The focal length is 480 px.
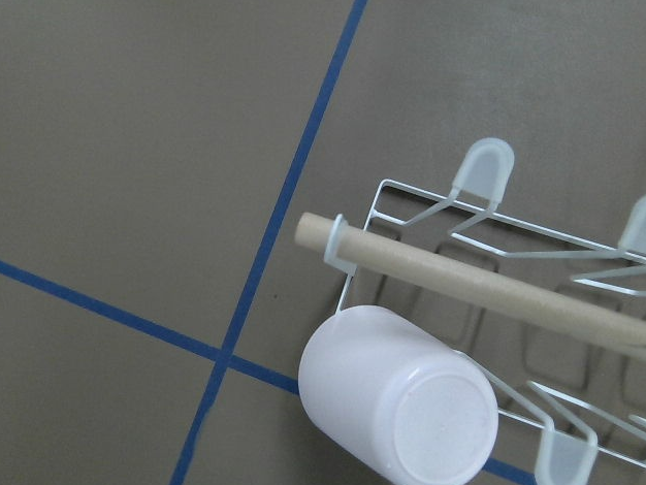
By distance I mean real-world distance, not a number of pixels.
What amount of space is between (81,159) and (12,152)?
6.3 cm

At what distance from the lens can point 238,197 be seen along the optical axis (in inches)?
14.61

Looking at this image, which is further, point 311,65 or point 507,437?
point 311,65

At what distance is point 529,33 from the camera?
0.357 meters

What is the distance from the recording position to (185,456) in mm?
354

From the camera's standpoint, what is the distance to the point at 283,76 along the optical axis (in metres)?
0.378

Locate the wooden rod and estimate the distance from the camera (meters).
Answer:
(480, 280), 0.175 meters

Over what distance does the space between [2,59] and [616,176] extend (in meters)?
0.505

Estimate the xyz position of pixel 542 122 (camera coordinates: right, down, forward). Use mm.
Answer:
(161, -88, 348)

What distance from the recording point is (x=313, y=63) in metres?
0.376

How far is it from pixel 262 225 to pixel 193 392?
136 millimetres

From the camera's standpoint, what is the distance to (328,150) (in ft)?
1.202

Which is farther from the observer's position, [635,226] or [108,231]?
[108,231]

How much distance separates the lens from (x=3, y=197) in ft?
1.304

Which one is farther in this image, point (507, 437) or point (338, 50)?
point (338, 50)

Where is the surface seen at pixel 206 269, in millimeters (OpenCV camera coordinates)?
(-89, 21, 368)

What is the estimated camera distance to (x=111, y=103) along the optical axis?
15.53 inches

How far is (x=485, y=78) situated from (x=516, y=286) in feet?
0.770
